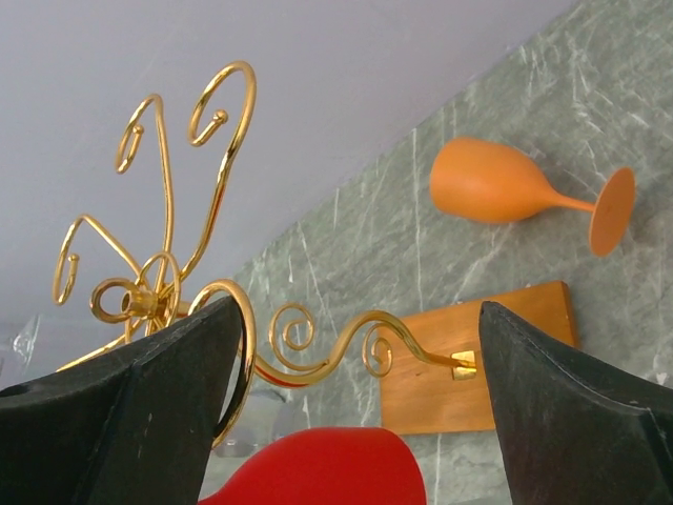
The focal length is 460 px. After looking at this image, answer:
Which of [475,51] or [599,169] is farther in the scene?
[475,51]

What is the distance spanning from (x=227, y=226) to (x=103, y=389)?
680 millimetres

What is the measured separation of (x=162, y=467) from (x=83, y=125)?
0.56 m

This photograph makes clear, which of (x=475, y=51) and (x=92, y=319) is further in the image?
(x=92, y=319)

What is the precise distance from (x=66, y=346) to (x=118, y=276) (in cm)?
26.5

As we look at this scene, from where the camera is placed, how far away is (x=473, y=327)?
1.430 ft

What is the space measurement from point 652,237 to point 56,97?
61.1 centimetres

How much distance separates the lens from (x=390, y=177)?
611 mm

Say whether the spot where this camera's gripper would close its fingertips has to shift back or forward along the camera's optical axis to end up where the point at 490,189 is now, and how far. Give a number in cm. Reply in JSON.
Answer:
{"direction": "forward", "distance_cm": 26.5}

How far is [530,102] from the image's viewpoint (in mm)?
480

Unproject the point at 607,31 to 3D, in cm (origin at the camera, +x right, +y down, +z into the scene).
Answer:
(27.5, -22.5, 43.6)

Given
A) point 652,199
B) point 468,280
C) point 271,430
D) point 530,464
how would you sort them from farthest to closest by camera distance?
point 271,430 > point 468,280 > point 652,199 > point 530,464

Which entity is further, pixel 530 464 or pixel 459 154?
pixel 459 154

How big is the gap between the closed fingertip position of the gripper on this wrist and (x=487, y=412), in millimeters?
318

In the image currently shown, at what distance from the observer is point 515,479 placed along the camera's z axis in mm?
107

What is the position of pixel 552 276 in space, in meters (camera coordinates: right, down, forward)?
(0.203, 0.022, 0.412)

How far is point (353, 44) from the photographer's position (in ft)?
1.64

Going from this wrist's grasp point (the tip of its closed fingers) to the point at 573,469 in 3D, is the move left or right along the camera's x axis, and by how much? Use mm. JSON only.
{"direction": "right", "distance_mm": 33}

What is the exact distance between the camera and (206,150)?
60.9 cm

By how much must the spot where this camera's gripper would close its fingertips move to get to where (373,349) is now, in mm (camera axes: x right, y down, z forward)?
(36, 93, 373)

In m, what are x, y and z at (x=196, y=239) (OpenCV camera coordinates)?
(-0.225, -0.021, 0.763)

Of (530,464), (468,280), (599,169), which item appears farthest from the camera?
(468,280)

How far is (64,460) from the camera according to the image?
0.228ft

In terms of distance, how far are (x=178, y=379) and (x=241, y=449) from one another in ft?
1.97

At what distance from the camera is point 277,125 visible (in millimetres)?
584

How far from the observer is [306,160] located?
2.102 ft

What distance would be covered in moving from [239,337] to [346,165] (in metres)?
0.53
